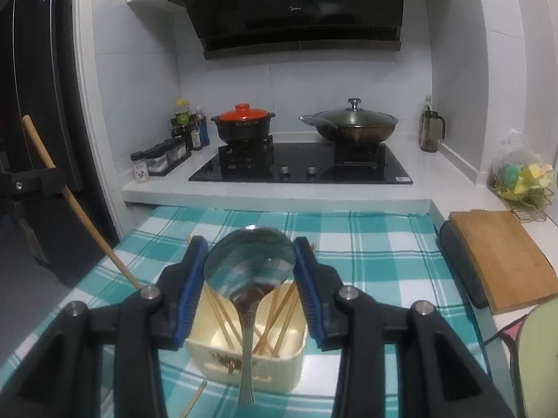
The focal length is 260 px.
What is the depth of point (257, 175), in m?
0.875
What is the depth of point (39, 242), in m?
1.289
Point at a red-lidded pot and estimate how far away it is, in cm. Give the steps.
Position in the image: (244, 124)
Edge pixels: (217, 125), (270, 120)
Size in pixels = √((270 - 217)² + (125 - 120)²) = 53 px
Physical size ≈ 19.9 cm
Depth = focal length × physical size / size in pixels = 260 × 19.9 / 53 = 97.6 cm
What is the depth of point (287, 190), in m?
0.759
